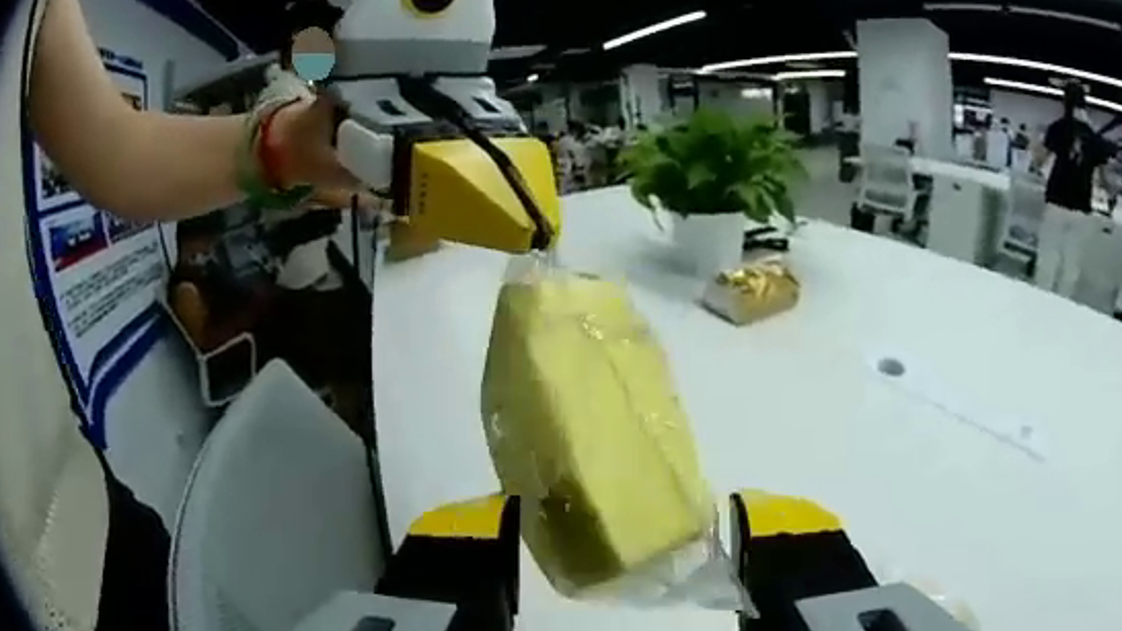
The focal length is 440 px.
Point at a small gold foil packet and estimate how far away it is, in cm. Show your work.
Position in the image: (751, 292)
Edges: (741, 265), (761, 319)
Apparent size = sqrt((761 - 741)^2 + (319 - 265)^2) = 58 px
True size ≈ 9.2 cm
Distance = focal length * true size / apparent size = 440 * 9.2 / 58 = 69.8 cm
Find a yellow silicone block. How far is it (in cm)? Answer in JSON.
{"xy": [590, 442], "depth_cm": 9.7}
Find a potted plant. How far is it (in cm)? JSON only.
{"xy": [718, 171], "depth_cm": 74.9}
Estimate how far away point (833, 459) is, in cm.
38.0
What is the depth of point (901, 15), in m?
3.684
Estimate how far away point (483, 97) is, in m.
0.175
